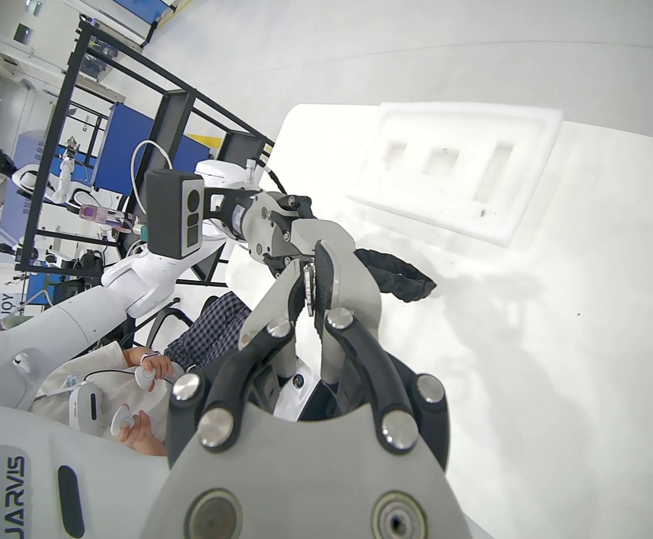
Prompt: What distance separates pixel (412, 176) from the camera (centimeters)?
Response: approximately 43.7 centimeters

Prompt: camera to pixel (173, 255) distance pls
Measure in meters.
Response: approximately 0.188 meters

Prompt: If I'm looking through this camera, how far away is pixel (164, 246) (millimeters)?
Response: approximately 185 millimeters

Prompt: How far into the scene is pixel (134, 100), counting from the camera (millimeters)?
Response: approximately 3561 millimeters

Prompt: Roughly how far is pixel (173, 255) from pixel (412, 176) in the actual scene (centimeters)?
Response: approximately 40.9 centimeters

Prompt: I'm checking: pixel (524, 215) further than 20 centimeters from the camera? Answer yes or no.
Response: yes

